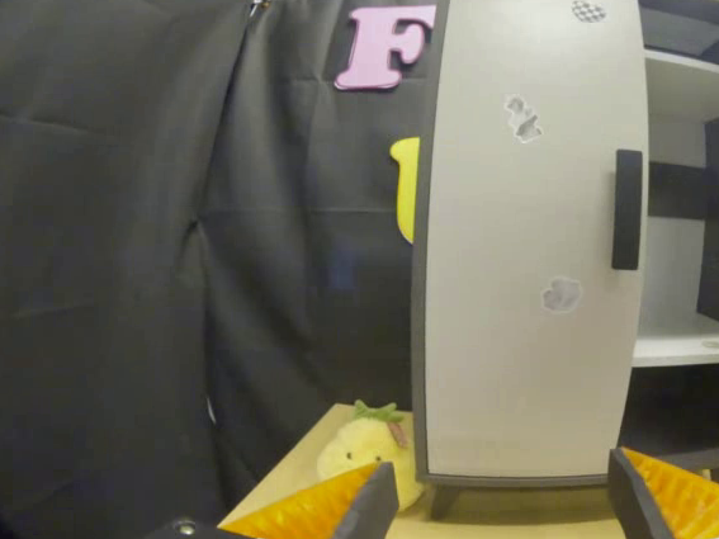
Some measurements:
Let me check the distance from the surface at (193,421) to the black vertical handle at (627,207). Give it in centimetres. -> 116.8
What's the camera depth reading for the light grey shoe cabinet at (525,217)? Give it in centimetres. -> 44.6
